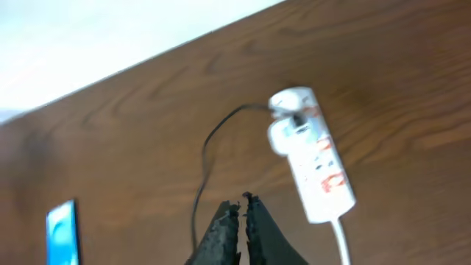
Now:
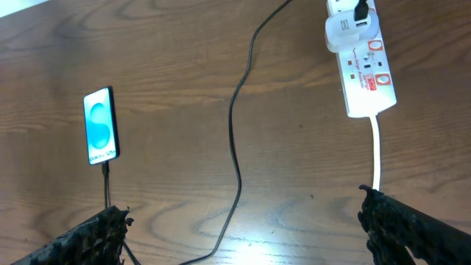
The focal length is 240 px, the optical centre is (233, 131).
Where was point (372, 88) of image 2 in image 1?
[327, 190]
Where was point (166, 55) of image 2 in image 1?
[128, 162]
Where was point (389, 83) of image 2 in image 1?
[344, 182]
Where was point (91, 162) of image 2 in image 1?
out of view
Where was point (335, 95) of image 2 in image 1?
[295, 196]
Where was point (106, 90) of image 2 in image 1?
[70, 204]
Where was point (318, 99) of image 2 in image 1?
[278, 201]
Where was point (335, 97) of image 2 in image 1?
[294, 198]
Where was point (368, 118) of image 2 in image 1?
[329, 222]
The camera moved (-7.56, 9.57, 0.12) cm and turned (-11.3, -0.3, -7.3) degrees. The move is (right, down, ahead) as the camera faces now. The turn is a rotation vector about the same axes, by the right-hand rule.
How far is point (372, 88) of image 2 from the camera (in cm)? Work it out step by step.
Match in image 1: (327, 190)
Lens distortion: small
With the camera's turn undone = (327, 190) rotated by (11.3, 0.3, 7.3) degrees = (320, 153)
Disparity in y = 153 - 88 = 65 px
Pixels from centre = 153 - 131 = 22 px
Depth = (focal length · move down - pixels from centre · move ahead) / disparity = (240 · 9.57 - 22 · 0.12) / 65 = (2296.8 - 2.64) / 65 = 2294.16 / 65 = 35.3 cm
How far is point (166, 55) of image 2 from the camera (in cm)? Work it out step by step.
Match in image 1: (128, 162)
Lens distortion: small
With the camera's turn undone = (128, 162) rotated by (11.3, 0.3, 7.3) degrees = (129, 101)
Disparity in y = 101 - 55 = 46 px
Pixels from centre = 101 - 131 = -30 px
Depth = (focal length · move down - pixels from centre · move ahead) / disparity = (240 · 9.57 - (-30) · 0.12) / 46 = (2296.8 - (-3.6)) / 46 = 2300.4 / 46 = 50.0 cm
